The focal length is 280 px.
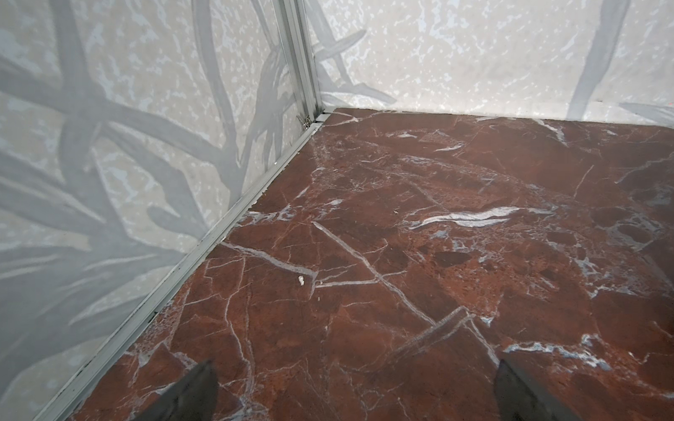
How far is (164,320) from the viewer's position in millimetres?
227

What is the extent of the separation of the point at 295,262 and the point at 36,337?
0.681ft

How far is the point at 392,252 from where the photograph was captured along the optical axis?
234 millimetres

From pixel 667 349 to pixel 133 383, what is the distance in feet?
1.090

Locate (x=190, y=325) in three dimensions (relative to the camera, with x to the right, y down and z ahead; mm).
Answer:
(-110, 81, 219)

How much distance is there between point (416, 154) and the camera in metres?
0.329

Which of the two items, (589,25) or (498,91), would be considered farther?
(498,91)

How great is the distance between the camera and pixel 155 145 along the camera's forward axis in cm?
29.7

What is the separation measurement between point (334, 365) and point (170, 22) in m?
0.333

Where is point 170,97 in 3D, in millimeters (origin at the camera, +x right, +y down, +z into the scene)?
(-170, -108, 304)

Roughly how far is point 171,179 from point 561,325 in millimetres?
366

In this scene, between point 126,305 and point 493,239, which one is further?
point 126,305

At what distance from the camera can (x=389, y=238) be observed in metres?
0.246

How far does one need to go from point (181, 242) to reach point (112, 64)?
0.564ft

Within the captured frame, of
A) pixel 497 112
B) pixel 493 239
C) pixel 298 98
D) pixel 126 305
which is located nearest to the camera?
pixel 493 239

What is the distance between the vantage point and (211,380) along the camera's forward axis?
0.308 ft

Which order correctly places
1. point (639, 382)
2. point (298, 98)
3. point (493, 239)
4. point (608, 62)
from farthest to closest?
point (298, 98) → point (608, 62) → point (493, 239) → point (639, 382)

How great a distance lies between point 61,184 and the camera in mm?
238

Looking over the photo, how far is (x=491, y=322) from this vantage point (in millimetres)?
179

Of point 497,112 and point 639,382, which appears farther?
point 497,112

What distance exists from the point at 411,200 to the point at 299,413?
0.189 m

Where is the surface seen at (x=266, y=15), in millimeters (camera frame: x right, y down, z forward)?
(-96, -252, 402)

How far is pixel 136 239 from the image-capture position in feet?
0.960
